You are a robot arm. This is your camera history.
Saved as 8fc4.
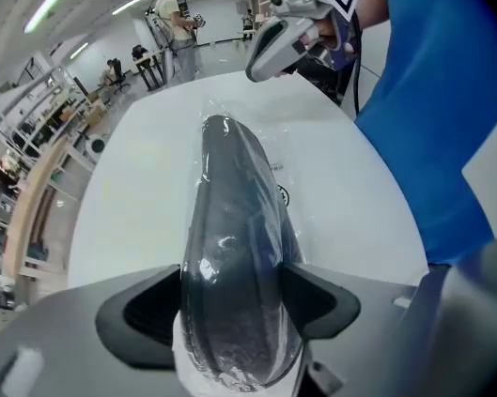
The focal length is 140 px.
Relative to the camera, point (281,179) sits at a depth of 19 cm.
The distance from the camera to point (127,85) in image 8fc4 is 281 cm.
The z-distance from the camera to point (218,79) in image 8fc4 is 37 cm.
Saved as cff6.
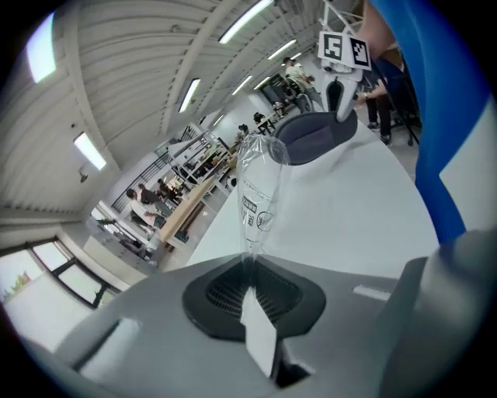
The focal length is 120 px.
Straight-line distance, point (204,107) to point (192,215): 416 cm.
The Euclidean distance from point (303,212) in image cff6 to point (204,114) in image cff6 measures 549 cm.
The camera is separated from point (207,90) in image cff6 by 285 cm.
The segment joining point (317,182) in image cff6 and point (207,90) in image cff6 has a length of 449 cm.
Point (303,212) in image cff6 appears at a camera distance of 23 cm.
